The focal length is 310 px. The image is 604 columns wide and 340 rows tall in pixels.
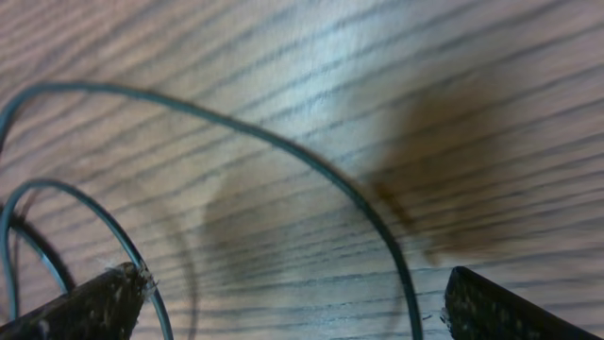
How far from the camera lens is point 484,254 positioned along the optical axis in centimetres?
10.5

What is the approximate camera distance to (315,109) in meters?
0.11

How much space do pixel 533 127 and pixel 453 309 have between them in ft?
0.20

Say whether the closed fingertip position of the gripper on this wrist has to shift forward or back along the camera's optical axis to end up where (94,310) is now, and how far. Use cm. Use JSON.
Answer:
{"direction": "back", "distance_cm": 2.4}

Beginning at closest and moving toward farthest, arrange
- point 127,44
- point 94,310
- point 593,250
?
point 94,310, point 593,250, point 127,44

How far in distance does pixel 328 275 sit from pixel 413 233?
0.120ft

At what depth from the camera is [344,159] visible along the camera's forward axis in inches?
4.30

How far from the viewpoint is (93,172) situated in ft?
0.45

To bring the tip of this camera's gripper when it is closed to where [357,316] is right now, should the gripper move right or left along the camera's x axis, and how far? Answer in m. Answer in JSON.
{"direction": "right", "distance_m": 0.023}

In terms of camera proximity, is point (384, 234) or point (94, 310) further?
point (384, 234)

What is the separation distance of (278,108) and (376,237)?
0.06 metres

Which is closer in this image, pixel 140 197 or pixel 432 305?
pixel 432 305

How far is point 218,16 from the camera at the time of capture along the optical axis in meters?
0.11

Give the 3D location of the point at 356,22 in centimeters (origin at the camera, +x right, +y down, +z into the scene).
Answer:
(1.8, -4.7, 9.9)

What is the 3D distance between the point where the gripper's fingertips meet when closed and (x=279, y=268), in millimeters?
32

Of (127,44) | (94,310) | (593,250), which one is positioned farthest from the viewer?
(127,44)

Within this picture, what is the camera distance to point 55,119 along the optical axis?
136 millimetres

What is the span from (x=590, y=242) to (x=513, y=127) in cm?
4.5

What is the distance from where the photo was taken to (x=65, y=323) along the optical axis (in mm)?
63

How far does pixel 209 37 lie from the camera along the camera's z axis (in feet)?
0.36

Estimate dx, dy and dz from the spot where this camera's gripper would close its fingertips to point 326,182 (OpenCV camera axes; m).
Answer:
(0.010, -0.030, 0.018)

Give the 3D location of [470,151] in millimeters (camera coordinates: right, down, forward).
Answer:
(56, -6, 99)

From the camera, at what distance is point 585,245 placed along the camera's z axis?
0.319 feet

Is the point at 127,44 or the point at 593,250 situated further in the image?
the point at 127,44

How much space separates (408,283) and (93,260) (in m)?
0.14

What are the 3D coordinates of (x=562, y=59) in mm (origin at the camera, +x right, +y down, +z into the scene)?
(77, -32, 88)

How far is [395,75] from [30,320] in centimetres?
11.2
